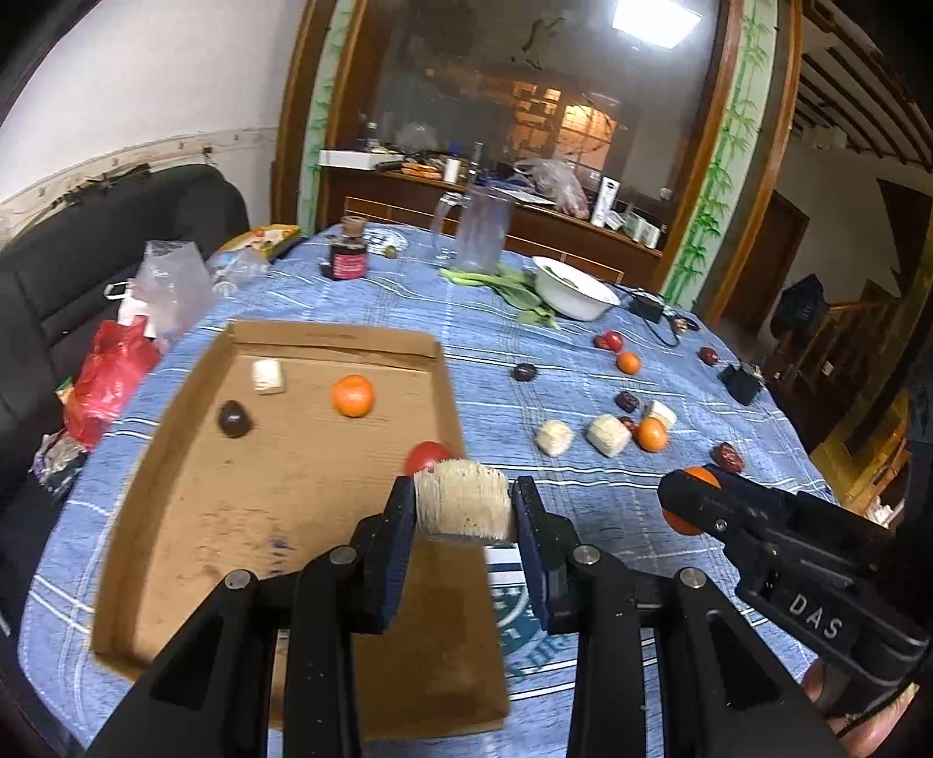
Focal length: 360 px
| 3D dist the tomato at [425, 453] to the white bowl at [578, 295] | 35 centimetres |
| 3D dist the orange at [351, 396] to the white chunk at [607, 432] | 22 centimetres |
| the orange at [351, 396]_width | 3 centimetres |
